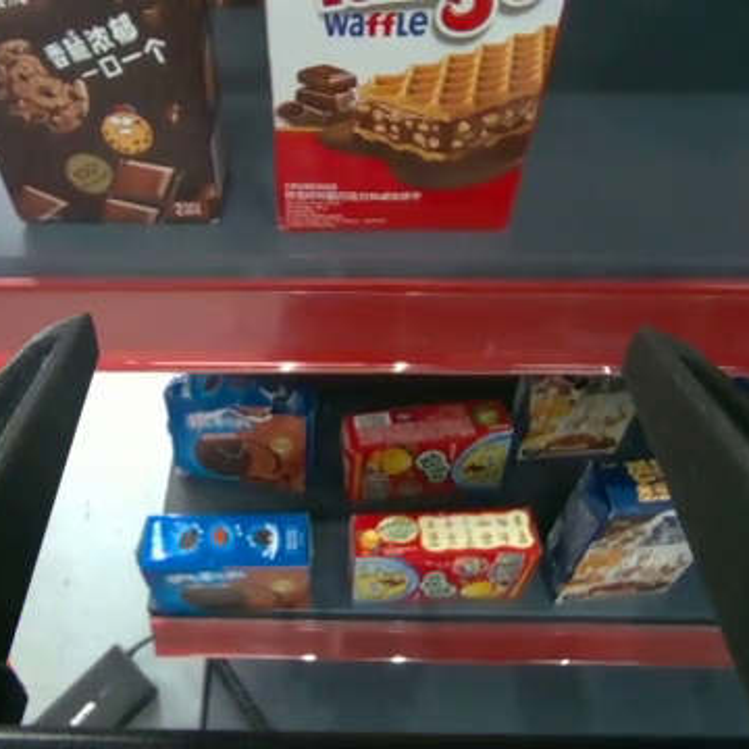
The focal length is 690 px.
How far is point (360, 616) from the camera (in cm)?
56.4
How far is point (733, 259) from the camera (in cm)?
27.7
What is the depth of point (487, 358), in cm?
27.9
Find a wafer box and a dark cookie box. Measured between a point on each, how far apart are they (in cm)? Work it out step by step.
Wafer box: at (410, 75), depth ~ 22.3 cm
Dark cookie box: at (86, 71), depth ~ 23.1 cm
Difference in the image plane ~ 10.9 cm
Depth difference = 23.1 - 22.3 = 0.8 cm
Distance = sqrt(difference in the image plane**2 + depth difference**2) = sqrt(10.9**2 + 0.8**2) = 10.9 cm
